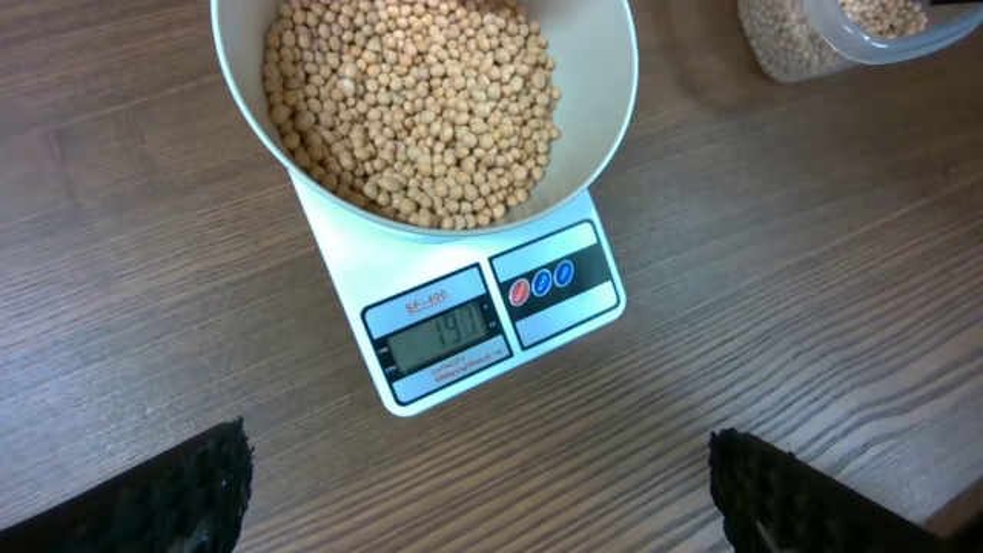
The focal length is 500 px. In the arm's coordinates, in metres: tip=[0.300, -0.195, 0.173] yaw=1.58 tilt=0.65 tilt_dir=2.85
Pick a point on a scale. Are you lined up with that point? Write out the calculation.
Scale: pixel (561, 300)
Where the gripper would land if lowered vertically: (416, 391)
Offset right in the picture ≈ 0.079 m
Offset up in the picture ≈ 0.050 m
Picture right, in the arm's axes = (cos(yaw), sin(yaw)) = (cos(1.58), sin(1.58)) = (-0.009, 1.000)
Picture up, in the arm's axes = (-sin(yaw), cos(yaw)) = (-1.000, -0.009)
Move = offset right × picture right + offset up × picture up = 0.079 × (-0.009, 1.000) + 0.050 × (-1.000, -0.009) = (-0.051, 0.079) m
Goal = tip + move = (0.300, -0.195) + (-0.051, 0.079) = (0.249, -0.116) m
Distance to move = √((-0.051)² + 0.079²) = 0.094 m
Lined up (within 0.02 m)? 0.094 ≥ 0.02, so no
